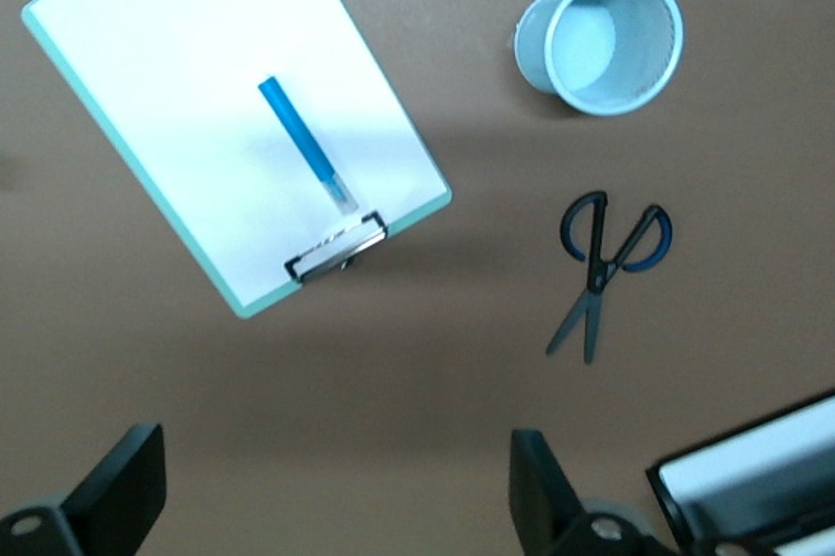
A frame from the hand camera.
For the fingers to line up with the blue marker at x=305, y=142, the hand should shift 0.05m left.
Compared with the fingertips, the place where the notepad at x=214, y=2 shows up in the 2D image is higher.
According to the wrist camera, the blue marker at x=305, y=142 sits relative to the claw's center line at 0.09m up.
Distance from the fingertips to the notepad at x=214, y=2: 0.40m.
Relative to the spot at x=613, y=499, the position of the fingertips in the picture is higher.
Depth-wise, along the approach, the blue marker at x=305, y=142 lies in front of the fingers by 0.33m.
